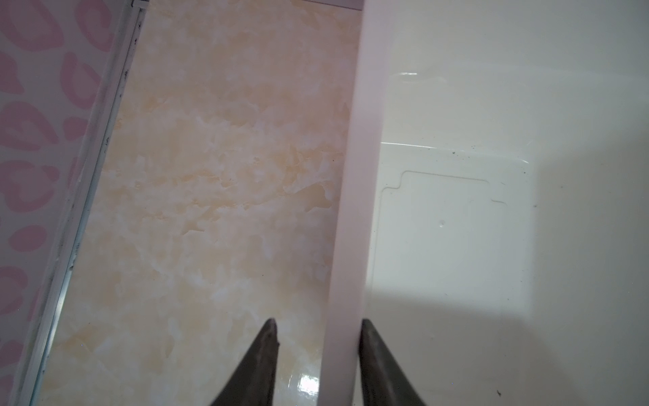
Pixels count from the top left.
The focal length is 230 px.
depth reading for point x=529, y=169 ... 233 millimeters.
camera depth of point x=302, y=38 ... 279 millimeters.
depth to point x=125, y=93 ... 286 millimeters.
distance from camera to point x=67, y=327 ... 269 millimeters.
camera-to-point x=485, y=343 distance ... 226 millimeters.
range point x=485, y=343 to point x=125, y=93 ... 489 millimeters.
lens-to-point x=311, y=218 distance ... 261 millimeters.
